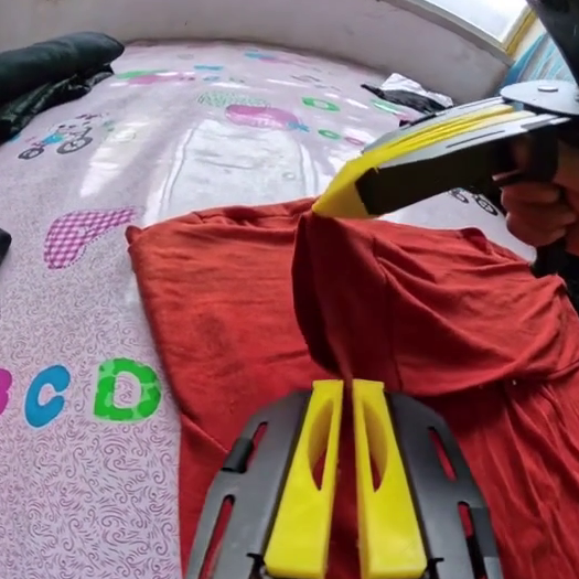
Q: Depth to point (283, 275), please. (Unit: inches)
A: 13.1 inches
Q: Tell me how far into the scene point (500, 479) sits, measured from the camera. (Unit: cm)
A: 22.1 centimetres
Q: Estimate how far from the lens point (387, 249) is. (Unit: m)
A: 0.384 metres
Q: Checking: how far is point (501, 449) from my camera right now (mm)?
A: 243 millimetres
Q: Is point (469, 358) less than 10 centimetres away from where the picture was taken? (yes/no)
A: no
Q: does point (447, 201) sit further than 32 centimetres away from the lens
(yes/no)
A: yes
